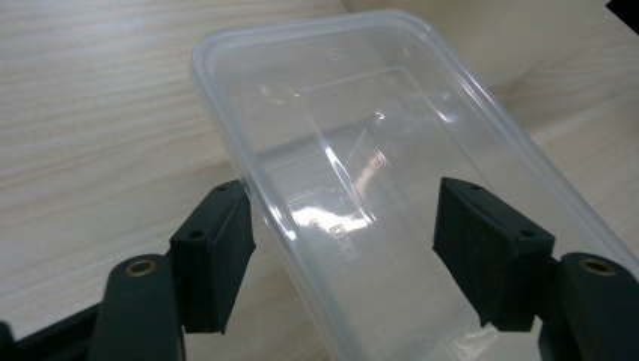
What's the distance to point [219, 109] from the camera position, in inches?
4.5 inches
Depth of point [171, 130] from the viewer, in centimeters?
16.6 centimeters
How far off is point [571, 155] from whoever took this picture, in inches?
9.9 inches
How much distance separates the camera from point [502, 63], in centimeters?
23.3 centimeters
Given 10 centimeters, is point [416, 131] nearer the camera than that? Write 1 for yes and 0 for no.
0
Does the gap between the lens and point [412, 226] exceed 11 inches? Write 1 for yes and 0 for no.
0
